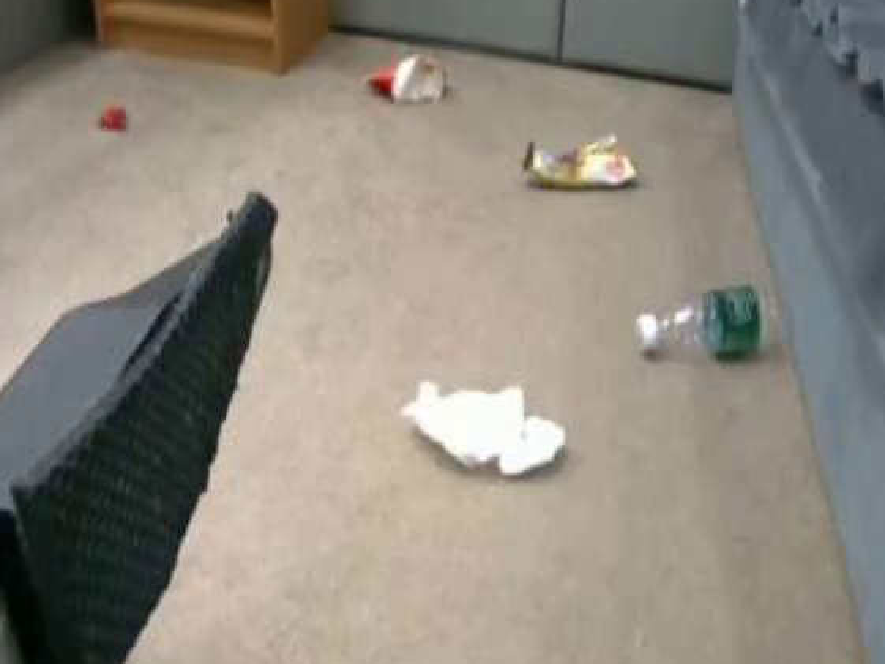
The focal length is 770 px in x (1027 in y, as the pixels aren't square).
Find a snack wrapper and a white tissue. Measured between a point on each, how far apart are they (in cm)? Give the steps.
Snack wrapper: pixel (579, 163), depth ≈ 126.6 cm
White tissue: pixel (485, 428), depth ≈ 74.7 cm
Gap across the image ≈ 26.6 cm
Depth gap = 126.6 − 74.7 = 51.9 cm
Straight-line distance = √(gap across the image² + depth gap²) = √(26.6² + 51.9²) = 58.3 cm
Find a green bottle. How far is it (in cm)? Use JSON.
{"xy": [707, 320], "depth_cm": 89.1}
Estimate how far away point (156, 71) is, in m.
1.477
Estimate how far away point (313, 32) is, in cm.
167.4
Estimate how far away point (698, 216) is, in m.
1.202
